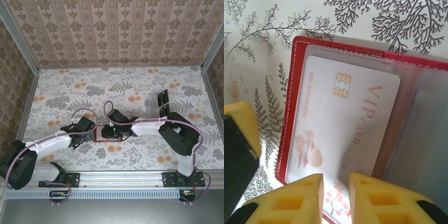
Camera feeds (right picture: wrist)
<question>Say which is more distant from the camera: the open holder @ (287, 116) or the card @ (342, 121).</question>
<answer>That would be the open holder.</answer>
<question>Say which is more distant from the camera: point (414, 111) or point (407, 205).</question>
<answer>That would be point (414, 111).</answer>
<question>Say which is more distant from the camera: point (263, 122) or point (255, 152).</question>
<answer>That would be point (263, 122).</answer>
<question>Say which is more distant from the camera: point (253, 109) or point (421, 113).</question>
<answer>That would be point (253, 109).</answer>
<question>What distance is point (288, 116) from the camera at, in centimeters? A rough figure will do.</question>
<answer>The camera is 13cm from point (288, 116).</answer>
